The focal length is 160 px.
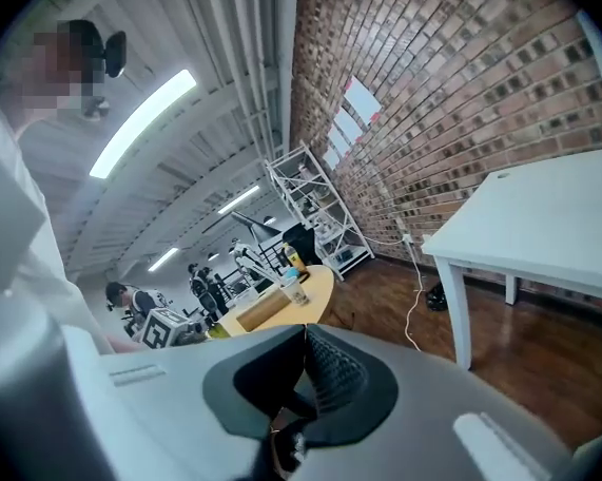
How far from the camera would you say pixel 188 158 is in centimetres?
225.3

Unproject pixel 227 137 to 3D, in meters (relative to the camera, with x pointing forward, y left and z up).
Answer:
(2.452, 1.328, 1.851)

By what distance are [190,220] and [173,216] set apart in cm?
70.5

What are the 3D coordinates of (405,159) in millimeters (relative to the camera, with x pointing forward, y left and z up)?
(893, -698, 551)

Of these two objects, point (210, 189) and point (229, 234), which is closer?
point (210, 189)

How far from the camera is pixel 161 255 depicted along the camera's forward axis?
3.493m

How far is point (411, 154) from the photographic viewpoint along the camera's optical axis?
82.1 cm

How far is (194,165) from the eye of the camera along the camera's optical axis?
2509 millimetres

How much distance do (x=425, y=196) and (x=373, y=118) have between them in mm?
650

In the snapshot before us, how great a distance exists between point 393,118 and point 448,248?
0.924 meters

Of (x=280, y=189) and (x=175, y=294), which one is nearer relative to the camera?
(x=280, y=189)

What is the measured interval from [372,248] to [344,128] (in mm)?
1678

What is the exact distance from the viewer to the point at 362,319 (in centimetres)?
130.6

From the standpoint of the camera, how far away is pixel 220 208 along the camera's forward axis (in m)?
3.922

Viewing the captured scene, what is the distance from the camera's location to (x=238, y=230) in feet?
13.516

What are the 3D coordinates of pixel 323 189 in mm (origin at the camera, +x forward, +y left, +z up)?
(2269, -323, 755)

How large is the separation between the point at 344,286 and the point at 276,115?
10.418 ft

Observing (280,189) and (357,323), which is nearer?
(357,323)

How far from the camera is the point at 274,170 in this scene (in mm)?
2220

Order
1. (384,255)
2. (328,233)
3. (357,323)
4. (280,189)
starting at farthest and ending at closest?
1. (280,189)
2. (328,233)
3. (384,255)
4. (357,323)

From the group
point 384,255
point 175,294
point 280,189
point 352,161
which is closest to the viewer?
point 352,161

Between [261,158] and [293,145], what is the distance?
0.866 m

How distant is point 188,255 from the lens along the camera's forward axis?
3739 mm
